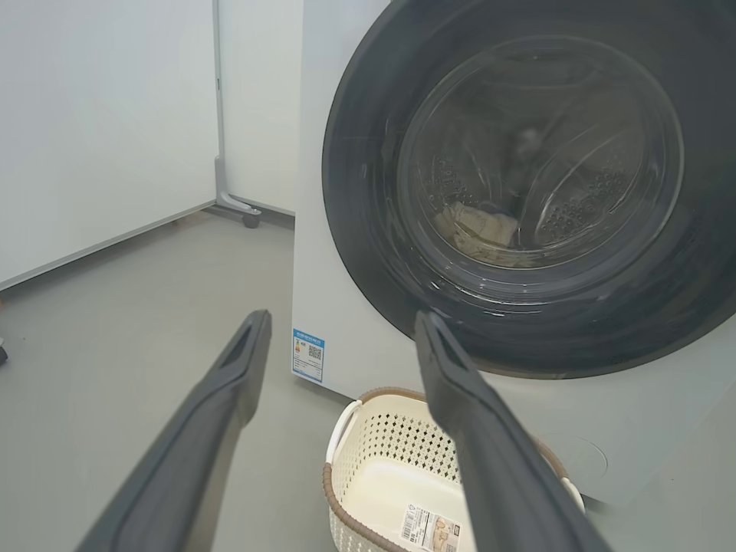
The spot at column 681, row 355 is how far from the camera? Report lengths in cm. Answer: 44.6
Tell me the distance from the camera to the washing machine at pixel column 312, row 229. Report lengths in cm. Answer: 57.1
